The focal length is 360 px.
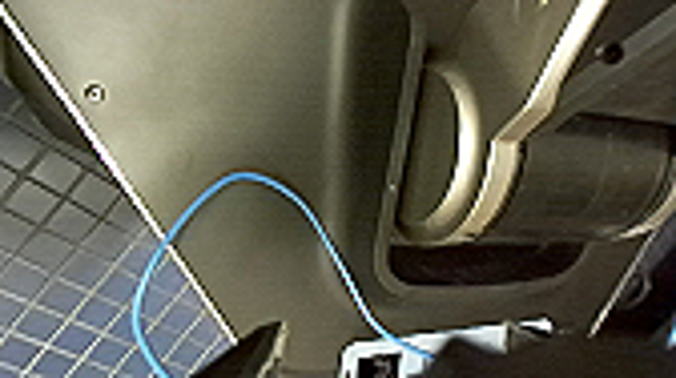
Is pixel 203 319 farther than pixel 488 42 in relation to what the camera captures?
Yes

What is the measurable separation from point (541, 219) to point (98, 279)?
597 mm

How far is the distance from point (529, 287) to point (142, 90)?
323 millimetres

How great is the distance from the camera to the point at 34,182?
1.608ft

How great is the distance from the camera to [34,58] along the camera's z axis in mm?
189

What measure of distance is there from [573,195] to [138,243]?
22.12 inches

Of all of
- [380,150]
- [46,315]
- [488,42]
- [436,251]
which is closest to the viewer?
[488,42]

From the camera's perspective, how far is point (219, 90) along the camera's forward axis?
223mm

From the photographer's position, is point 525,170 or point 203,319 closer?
point 525,170

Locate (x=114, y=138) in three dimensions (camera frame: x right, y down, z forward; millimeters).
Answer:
(-127, -35, 209)

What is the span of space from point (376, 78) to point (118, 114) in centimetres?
15.7

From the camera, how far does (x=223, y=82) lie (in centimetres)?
22.3

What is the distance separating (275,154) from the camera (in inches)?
9.59

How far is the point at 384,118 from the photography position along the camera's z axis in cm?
23.2

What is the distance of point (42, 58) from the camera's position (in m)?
0.189

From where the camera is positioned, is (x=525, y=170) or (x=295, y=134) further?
(x=295, y=134)

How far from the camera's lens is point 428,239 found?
231 mm

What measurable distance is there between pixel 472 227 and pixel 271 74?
6.12 inches

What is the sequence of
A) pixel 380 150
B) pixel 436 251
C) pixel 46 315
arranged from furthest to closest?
pixel 46 315 → pixel 436 251 → pixel 380 150

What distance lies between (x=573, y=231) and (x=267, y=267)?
0.205 meters

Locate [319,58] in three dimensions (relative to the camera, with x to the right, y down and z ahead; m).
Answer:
(-0.009, -0.094, 0.239)

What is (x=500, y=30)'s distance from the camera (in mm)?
178

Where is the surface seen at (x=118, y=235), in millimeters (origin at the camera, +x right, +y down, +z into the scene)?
(-323, 54, 542)
